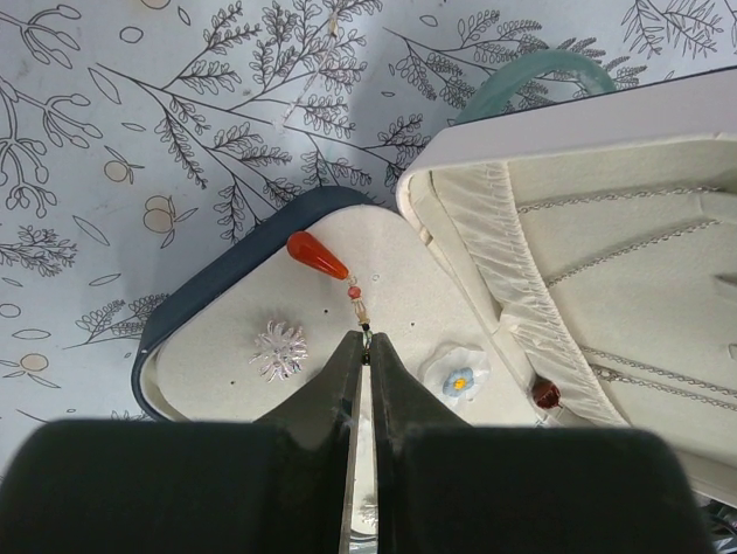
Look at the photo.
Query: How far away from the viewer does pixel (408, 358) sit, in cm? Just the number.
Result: 17
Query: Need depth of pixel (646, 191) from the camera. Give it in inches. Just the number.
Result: 4
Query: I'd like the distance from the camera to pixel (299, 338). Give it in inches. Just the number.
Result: 6
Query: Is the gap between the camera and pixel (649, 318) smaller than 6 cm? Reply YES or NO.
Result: NO
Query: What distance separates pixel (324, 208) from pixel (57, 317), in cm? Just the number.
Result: 11
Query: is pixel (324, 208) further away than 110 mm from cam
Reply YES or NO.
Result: YES
